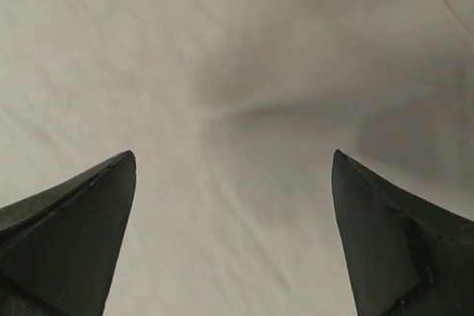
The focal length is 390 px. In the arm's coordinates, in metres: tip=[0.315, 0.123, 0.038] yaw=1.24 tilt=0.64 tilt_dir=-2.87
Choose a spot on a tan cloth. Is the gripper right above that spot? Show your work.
Tan cloth: pixel (228, 30)
Where the gripper would land: (258, 135)
Offset right in the picture ≈ -0.014 m
Offset up in the picture ≈ 0.046 m
Picture right, in the arm's axes = (cos(yaw), sin(yaw)) = (cos(1.24), sin(1.24)) = (0.325, 0.946)
Picture up, in the arm's axes = (-sin(yaw), cos(yaw)) = (-0.946, 0.325)
Move = offset right × picture right + offset up × picture up = -0.014 × (0.325, 0.946) + 0.046 × (-0.946, 0.325) = (-0.048, 0.002) m
New position = tip + move = (0.315, 0.123) + (-0.048, 0.002) = (0.267, 0.125) m
Length of the move = √((-0.048)² + 0.002²) = 0.048 m
Lined up (within 0.02 m)? 0.048 ≥ 0.02, so no
